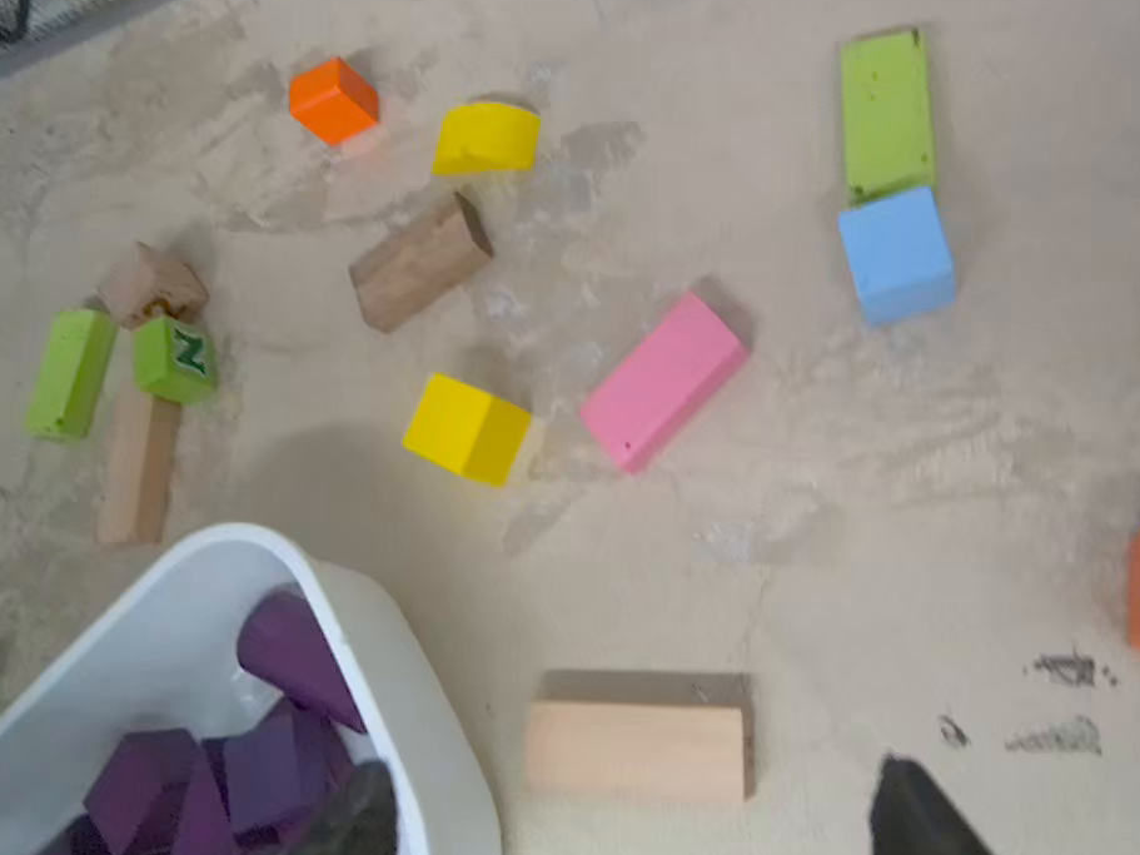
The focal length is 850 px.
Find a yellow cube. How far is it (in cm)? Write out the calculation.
Pixel: (471, 427)
Edges: (417, 409), (517, 452)
Size in pixels = √((517 − 417)² + (452 − 409)²) = 109 px
Actual size ≈ 4.1 cm
Depth = focal length × actual size / size in pixels = 850 × 4.1 / 109 = 32.0 cm
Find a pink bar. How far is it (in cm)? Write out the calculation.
Pixel: (688, 354)
Edges: (602, 445), (721, 320)
Size in pixels = √((721 − 602)² + (445 − 320)²) = 173 px
Actual size ≈ 6.0 cm
Depth = focal length × actual size / size in pixels = 850 × 6.0 / 173 = 29.5 cm
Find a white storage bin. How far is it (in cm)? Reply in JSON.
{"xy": [145, 672], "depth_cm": 32.9}
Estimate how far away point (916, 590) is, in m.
0.269
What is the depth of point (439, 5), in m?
0.429
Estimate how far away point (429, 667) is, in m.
0.313
